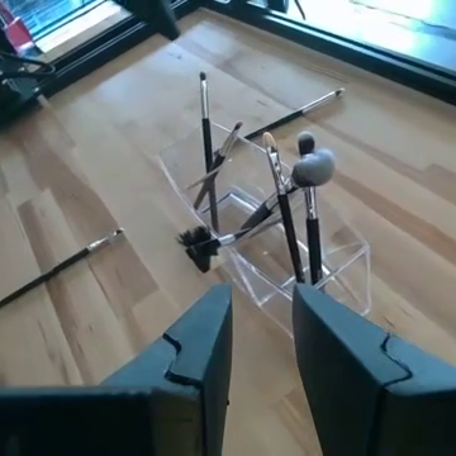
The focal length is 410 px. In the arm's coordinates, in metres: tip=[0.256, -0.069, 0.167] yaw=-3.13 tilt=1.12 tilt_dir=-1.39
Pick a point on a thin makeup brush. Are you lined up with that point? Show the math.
Thin makeup brush: pixel (281, 183)
Spot straight below the gripper: below the image
Offset right in the image ≈ -0.005 m
Offset up in the image ≈ 0.131 m
Image right, in the arm's axes = (cos(yaw), sin(yaw)) = (cos(-3.13), sin(-3.13)) = (-1.000, -0.012)
Image up, in the arm's axes = (-sin(yaw), cos(yaw)) = (0.012, -1.000)
Move = offset right × image right + offset up × image up = -0.005 × (-1.000, -0.012) + 0.131 × (0.012, -1.000) = (0.007, -0.131) m
Goal = tip + move = (0.256, -0.069) + (0.007, -0.131) = (0.263, -0.200) m
Distance to move = √(0.007² + (-0.131)²) = 0.131 m
Lined up (within 0.02 m)? 0.131 ≥ 0.02, so no
